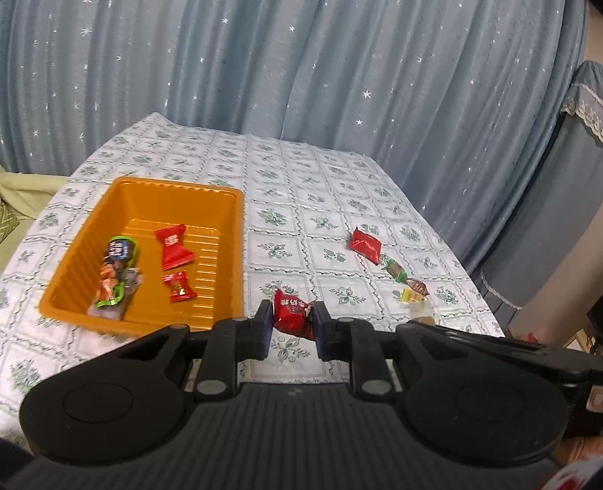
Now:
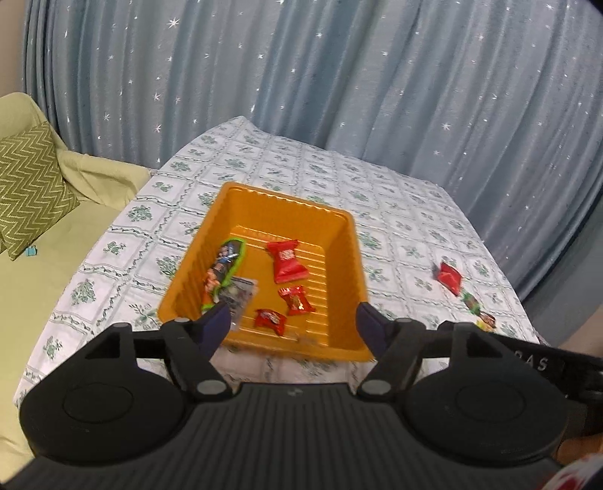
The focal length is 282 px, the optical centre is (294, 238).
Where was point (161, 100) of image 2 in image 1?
[80, 109]
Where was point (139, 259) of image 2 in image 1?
[44, 263]
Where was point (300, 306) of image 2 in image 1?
[181, 291]
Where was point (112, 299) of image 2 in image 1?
[21, 302]
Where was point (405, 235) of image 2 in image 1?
[316, 207]
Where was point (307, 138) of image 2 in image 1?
[225, 125]
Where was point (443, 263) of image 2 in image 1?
[357, 230]
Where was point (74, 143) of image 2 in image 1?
[10, 164]
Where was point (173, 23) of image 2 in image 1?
[86, 31]
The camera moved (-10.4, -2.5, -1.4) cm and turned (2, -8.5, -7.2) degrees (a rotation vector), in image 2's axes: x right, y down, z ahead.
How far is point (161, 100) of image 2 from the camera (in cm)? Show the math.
Same point in image 1: (80, 109)
Lens distortion: too large to triangulate
Depth by eye ≈ 80.4 cm
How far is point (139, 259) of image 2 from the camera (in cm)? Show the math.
Same point in image 1: (44, 263)
Lens distortion: too large to triangulate
Depth by eye ≈ 35.0 cm
